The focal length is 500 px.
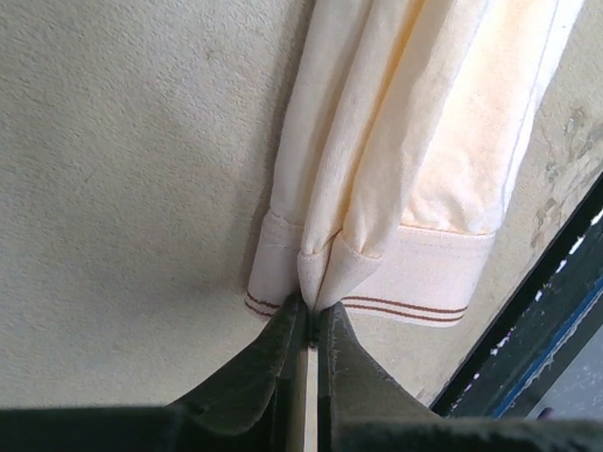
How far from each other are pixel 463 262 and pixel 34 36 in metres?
0.119

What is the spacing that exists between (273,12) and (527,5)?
0.193 feet

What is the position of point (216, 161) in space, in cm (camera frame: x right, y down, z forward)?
(-2.1, -1.6, 12.8)

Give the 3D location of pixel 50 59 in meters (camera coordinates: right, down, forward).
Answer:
(-0.047, -0.032, 0.099)

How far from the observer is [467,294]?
15.4 cm

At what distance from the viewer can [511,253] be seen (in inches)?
9.14

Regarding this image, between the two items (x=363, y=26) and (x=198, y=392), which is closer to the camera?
(x=198, y=392)

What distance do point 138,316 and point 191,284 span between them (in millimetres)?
16

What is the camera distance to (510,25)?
114mm

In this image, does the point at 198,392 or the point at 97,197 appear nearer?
the point at 198,392

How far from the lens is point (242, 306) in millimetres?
161

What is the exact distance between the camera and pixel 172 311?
148 millimetres

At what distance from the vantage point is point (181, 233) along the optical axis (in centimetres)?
13.5

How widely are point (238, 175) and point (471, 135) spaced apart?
62 mm

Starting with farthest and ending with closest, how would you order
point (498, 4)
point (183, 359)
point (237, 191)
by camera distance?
point (183, 359)
point (237, 191)
point (498, 4)

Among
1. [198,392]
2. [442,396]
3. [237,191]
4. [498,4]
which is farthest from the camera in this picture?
[442,396]

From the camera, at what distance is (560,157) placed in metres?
0.208

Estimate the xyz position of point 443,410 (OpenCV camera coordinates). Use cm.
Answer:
(8.4, 10.9, 29.1)

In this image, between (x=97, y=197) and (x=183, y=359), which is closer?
(x=97, y=197)

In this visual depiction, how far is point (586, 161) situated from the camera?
22.2 cm

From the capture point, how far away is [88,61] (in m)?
0.102

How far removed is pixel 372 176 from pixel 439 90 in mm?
24
